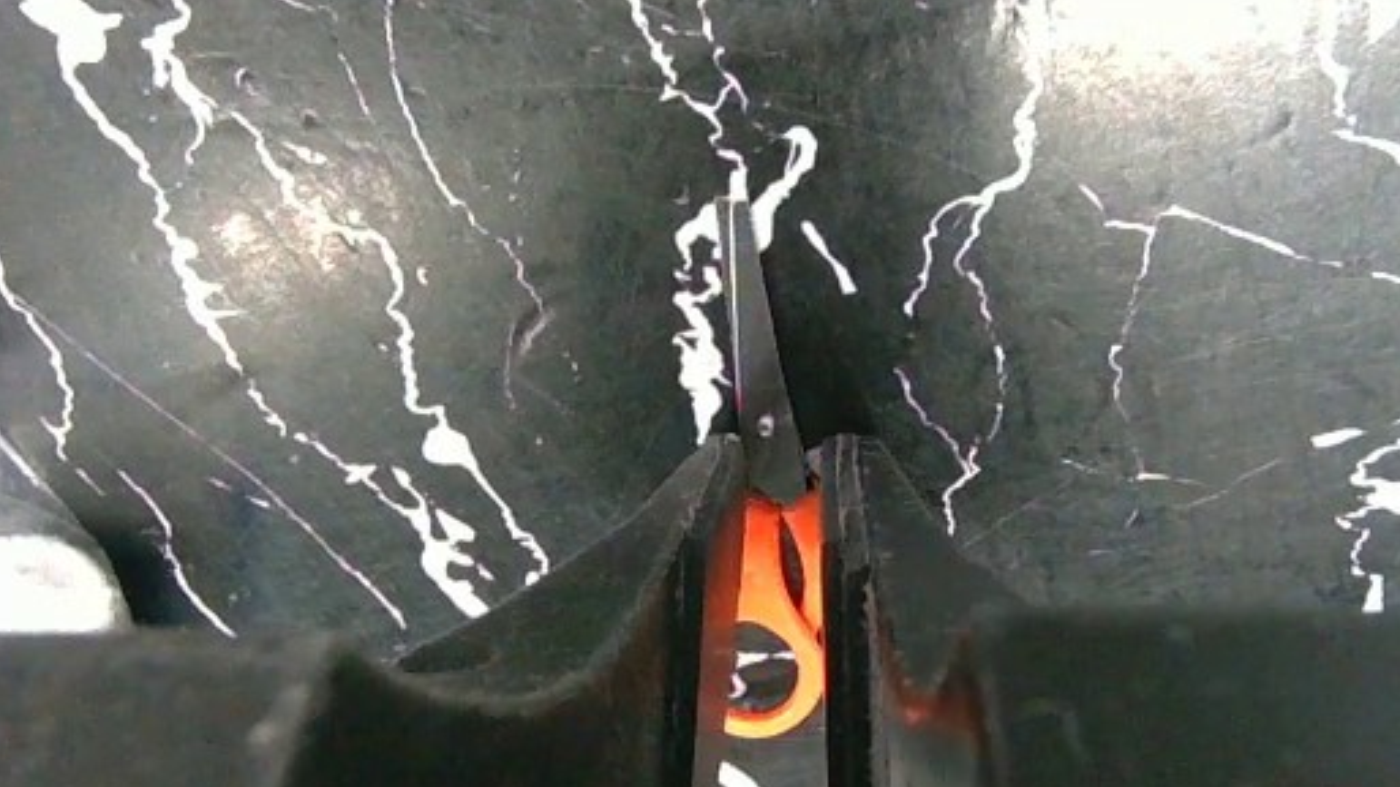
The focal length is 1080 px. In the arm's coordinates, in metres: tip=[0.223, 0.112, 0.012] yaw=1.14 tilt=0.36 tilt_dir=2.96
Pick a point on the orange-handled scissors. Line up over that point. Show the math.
Orange-handled scissors: at (780, 494)
Spot straight below the gripper: (784, 448)
Offset right in the picture ≈ -0.001 m
Offset up in the picture ≈ -0.008 m
Picture right, in the arm's axes = (cos(yaw), sin(yaw)) = (cos(1.14), sin(1.14)) = (0.418, 0.909)
Picture up, in the arm's axes = (-sin(yaw), cos(yaw)) = (-0.909, 0.418)
Move = offset right · picture right + offset up · picture up = -0.001 · (0.418, 0.909) + (-0.008) · (-0.909, 0.418) = (0.007, -0.004) m
New position = tip + move = (0.223, 0.112) + (0.007, -0.004) = (0.230, 0.108) m
Length of the move = √(0.007² + (-0.004)²) = 0.008 m
Lined up before moving (within 0.02 m)? 0.008 < 0.02, so yes
